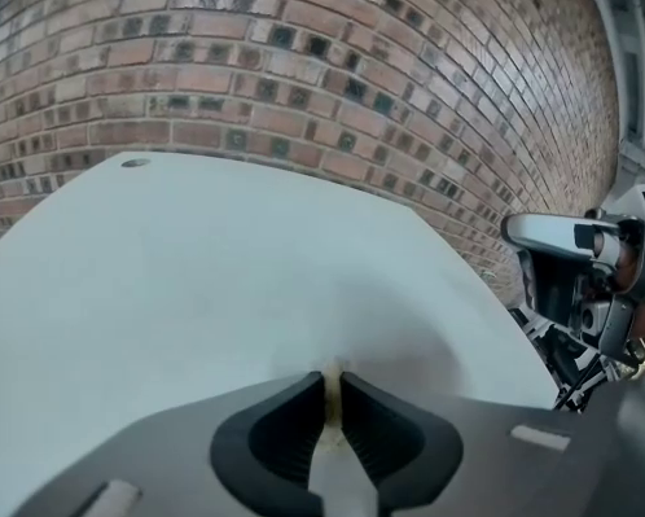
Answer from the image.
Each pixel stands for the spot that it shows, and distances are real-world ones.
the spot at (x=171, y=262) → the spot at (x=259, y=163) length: 14.6 inches
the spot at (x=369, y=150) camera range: 18.9 inches
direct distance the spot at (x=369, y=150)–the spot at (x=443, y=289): 15.6 inches
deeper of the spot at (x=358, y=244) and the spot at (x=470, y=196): the spot at (x=470, y=196)
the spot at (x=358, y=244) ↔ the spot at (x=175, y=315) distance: 9.7 inches
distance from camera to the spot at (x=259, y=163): 17.6 inches
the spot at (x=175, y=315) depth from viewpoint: 5.0 inches
